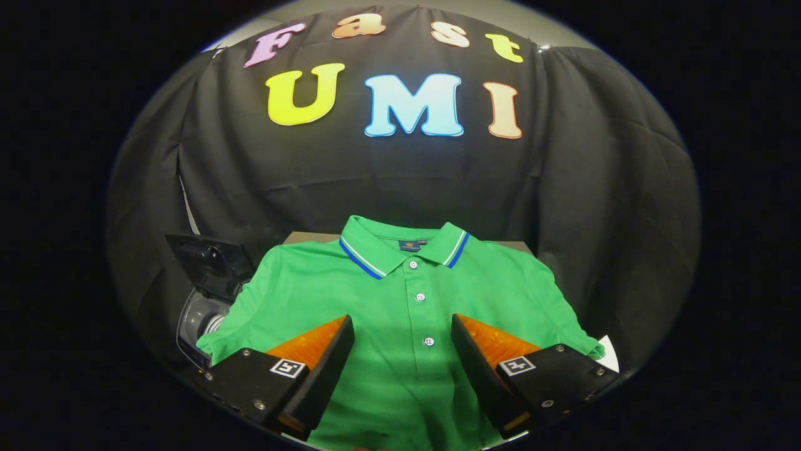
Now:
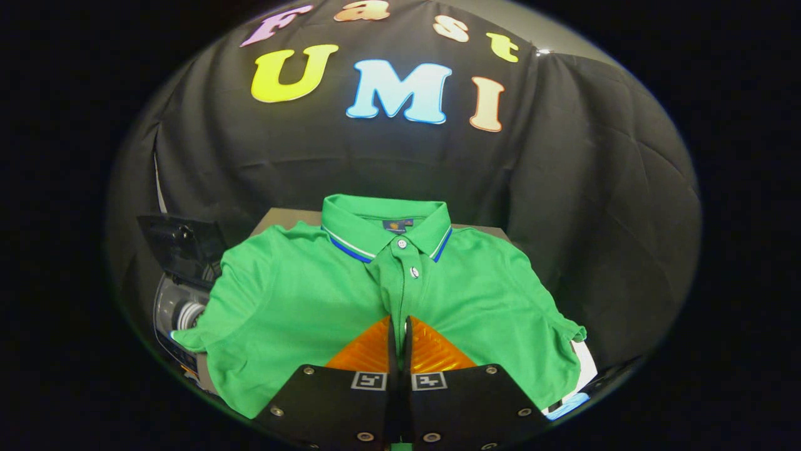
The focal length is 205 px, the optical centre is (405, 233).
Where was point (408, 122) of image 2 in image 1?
[426, 137]
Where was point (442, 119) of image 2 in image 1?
[460, 130]
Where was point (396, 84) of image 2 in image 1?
[409, 99]
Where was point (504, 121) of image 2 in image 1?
[523, 126]
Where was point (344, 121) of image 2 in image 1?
[364, 141]
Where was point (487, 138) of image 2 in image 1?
[509, 146]
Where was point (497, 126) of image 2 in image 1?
[517, 132]
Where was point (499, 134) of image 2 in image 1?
[520, 140]
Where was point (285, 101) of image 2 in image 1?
[304, 124]
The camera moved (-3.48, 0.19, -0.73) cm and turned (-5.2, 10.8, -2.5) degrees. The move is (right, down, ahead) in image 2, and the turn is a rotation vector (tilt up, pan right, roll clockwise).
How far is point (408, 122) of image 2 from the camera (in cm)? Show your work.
Same point in image 1: (426, 137)
Lens distortion: too large to triangulate
Estimated depth ~ 61.9 cm
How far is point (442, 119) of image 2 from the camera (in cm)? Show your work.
Same point in image 1: (460, 130)
Lens distortion: too large to triangulate
Estimated depth ~ 62.2 cm
